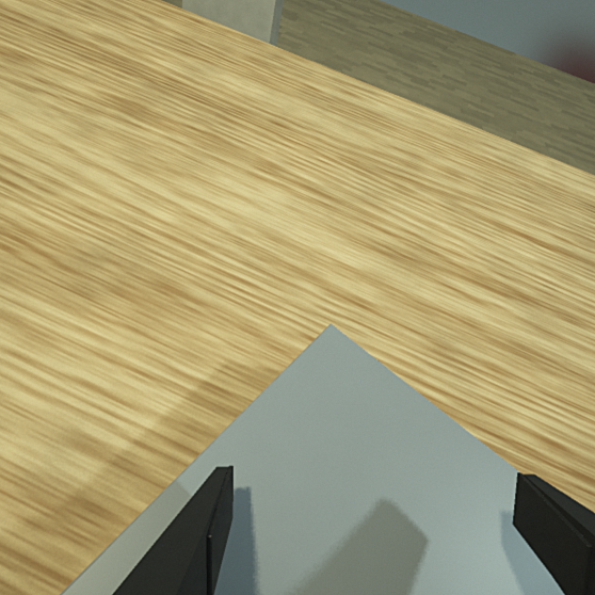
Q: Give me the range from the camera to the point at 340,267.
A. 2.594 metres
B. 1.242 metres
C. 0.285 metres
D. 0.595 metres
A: C
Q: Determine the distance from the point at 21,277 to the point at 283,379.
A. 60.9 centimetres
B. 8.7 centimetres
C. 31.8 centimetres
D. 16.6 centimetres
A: D
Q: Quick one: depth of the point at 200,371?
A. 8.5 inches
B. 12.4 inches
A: A
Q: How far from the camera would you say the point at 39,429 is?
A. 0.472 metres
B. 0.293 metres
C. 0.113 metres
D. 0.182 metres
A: D
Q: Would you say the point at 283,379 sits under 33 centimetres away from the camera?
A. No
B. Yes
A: B
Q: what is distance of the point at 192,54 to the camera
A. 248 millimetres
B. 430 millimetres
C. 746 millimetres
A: B
